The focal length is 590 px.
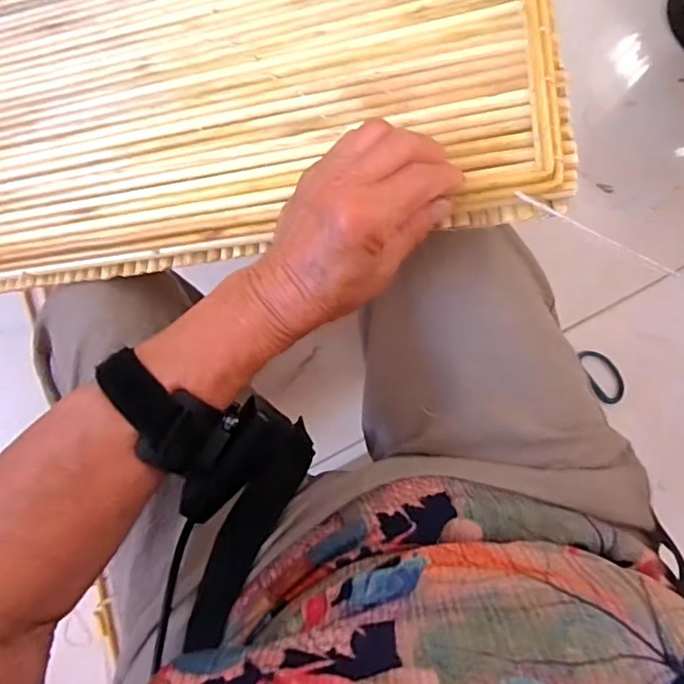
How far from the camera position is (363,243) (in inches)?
11.26

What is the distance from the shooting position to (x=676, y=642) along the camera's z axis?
22.5cm

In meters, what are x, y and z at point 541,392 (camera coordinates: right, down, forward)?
(0.130, 0.031, 0.380)

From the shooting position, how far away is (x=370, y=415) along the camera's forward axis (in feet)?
1.53

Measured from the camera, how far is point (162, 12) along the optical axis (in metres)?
0.42

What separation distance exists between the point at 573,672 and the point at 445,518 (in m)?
0.14

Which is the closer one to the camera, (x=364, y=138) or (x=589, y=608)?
(x=589, y=608)

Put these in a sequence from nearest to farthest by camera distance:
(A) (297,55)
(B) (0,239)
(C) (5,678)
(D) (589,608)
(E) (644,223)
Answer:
(D) (589,608)
(C) (5,678)
(A) (297,55)
(B) (0,239)
(E) (644,223)

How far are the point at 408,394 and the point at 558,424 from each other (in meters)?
0.10

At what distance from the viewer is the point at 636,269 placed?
2.505ft

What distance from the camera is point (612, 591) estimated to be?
24.7 centimetres

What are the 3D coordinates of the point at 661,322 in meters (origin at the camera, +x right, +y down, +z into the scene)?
(0.436, -0.029, 0.770)

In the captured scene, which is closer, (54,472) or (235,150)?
(54,472)

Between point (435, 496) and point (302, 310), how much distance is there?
5.78 inches

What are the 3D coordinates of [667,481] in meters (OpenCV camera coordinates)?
(0.433, 0.180, 0.781)

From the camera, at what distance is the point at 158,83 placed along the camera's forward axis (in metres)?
0.41

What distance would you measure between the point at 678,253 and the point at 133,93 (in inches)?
28.17

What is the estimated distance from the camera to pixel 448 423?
0.40 meters

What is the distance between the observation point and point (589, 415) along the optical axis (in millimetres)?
406

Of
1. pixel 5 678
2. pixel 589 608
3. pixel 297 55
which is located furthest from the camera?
pixel 297 55

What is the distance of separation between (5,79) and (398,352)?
1.205ft

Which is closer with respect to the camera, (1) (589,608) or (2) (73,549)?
(1) (589,608)

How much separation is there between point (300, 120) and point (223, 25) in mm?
107
